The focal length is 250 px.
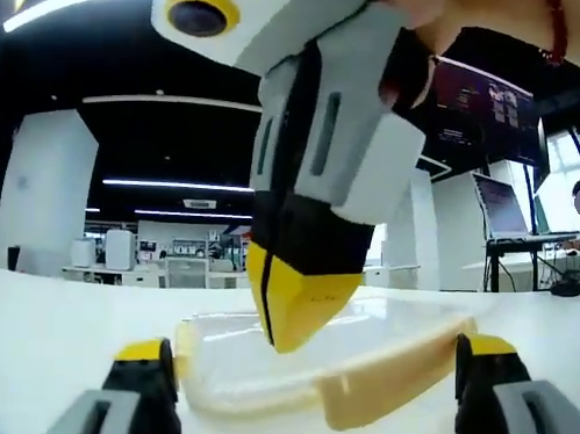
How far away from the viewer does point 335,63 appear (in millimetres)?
61

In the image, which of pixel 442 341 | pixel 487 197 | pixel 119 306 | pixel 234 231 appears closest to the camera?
pixel 442 341

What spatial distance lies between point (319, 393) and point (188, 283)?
2.358 m

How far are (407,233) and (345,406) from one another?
429.6 centimetres

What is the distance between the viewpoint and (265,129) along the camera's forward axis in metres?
0.103

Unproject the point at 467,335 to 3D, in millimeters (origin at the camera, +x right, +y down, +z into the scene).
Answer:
(82, 56, 82)

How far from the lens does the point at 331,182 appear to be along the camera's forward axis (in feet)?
0.197

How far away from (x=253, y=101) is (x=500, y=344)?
3.115 m

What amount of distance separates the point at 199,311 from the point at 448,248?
466.3 cm

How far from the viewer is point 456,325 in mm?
102

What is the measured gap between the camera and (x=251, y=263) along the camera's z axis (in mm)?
99

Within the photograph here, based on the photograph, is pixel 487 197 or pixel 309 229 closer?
pixel 309 229

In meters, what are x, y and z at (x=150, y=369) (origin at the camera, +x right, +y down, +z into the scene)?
(-0.053, 0.054, 0.066)

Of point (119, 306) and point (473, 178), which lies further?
point (473, 178)

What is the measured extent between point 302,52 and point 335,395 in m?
0.123

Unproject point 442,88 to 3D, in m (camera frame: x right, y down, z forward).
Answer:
(0.492, -0.438, 0.618)

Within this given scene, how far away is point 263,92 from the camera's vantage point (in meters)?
0.107

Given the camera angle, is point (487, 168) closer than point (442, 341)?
No

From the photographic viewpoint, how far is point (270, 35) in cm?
6.8

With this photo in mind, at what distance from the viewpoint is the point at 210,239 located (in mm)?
5669

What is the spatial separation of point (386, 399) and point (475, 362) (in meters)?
0.039

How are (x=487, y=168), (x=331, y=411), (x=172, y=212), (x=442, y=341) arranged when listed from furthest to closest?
(x=172, y=212) > (x=487, y=168) > (x=442, y=341) > (x=331, y=411)

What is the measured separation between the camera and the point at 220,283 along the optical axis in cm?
273.1
